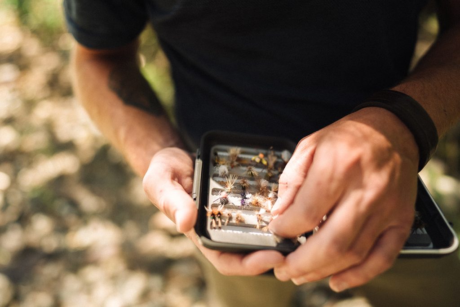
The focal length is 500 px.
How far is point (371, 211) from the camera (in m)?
0.322
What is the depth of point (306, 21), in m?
0.406
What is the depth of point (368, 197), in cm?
32.0
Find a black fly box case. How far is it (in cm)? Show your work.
Position in the image: (254, 195)
Endpoints: (194, 180), (457, 240)
Apparent span = √((457 − 194)² + (240 − 180)²) = 270 px
Real span ≈ 21.0 cm
Depth = focal length × real span / apparent span = 500 × 21.0 / 270 = 38.9 cm
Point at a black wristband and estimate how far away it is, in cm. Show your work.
Position in the image: (409, 119)
Endpoints: (379, 91), (435, 148)
Apparent span = √((435 − 379)² + (148 − 91)²) = 80 px
Real span ≈ 5.7 cm
Depth = focal length × real span / apparent span = 500 × 5.7 / 80 = 35.6 cm
